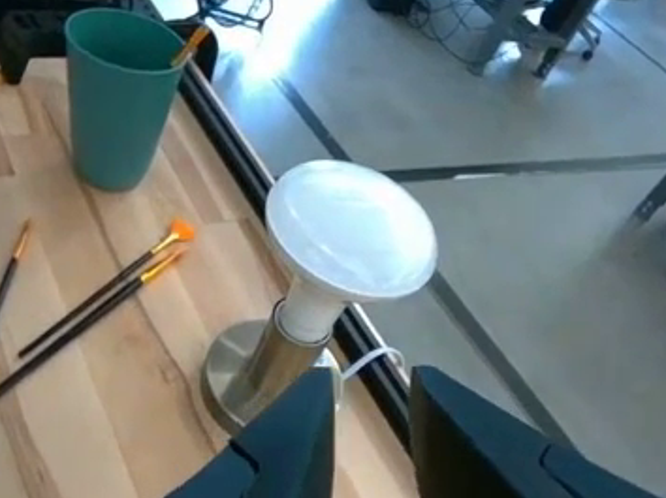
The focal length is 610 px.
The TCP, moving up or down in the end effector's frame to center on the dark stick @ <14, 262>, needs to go 7.3 cm down.
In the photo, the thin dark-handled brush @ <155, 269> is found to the left of the gripper.
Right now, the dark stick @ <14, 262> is 39.2 cm from the gripper tips.
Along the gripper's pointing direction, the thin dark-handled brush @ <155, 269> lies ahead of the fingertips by 34.7 cm.
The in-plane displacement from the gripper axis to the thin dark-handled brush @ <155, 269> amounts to 14.1 cm left and 9.1 cm down.
